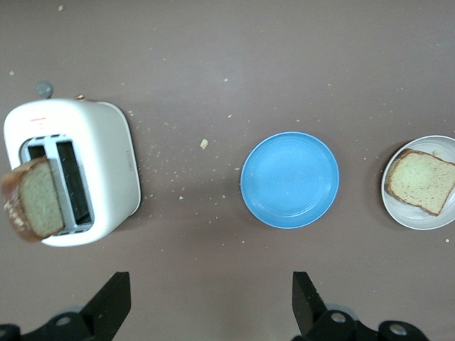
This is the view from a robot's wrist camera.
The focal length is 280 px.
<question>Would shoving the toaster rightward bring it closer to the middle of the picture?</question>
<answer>Yes</answer>
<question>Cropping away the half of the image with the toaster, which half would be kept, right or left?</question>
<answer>Right</answer>
